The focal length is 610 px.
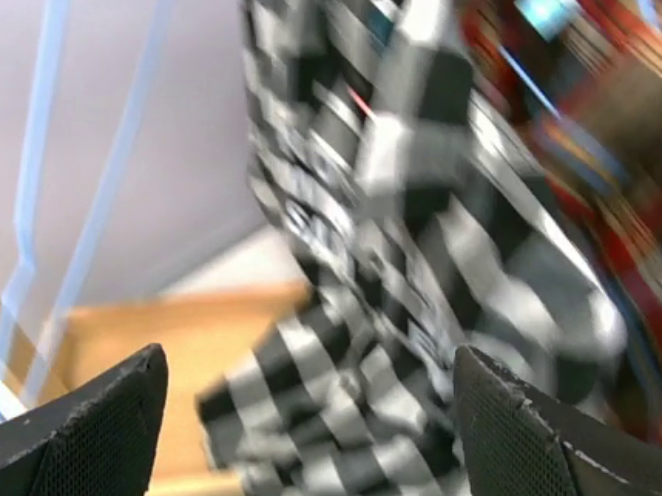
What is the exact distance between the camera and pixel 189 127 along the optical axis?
748mm

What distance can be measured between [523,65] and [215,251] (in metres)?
0.53

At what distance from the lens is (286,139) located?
21.34 inches

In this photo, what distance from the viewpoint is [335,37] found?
1.353 feet

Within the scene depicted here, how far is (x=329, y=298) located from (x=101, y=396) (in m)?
0.54

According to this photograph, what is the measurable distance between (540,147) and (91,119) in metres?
0.50

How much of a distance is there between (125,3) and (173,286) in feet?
1.11

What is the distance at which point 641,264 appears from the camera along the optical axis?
1.134 ft

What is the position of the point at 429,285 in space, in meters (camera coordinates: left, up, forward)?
(-0.067, -0.025, 0.411)

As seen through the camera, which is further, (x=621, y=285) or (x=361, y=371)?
(x=361, y=371)

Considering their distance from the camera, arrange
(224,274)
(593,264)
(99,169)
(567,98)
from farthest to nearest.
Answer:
1. (224,274)
2. (99,169)
3. (567,98)
4. (593,264)

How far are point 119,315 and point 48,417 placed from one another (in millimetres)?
640

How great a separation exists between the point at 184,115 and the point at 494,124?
518mm

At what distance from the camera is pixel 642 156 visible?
0.31 meters

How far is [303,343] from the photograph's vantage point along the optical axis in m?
0.68

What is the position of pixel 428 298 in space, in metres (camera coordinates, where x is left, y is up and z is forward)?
(-0.068, -0.036, 0.427)

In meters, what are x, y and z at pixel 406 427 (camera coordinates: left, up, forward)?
(-0.072, -0.170, 0.569)

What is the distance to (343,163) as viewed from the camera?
41.7 centimetres

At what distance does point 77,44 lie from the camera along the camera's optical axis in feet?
1.98

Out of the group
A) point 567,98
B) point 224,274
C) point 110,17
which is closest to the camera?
point 567,98

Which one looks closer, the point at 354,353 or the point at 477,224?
the point at 477,224

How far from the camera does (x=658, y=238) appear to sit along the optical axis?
0.33m

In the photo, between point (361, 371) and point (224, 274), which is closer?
point (361, 371)
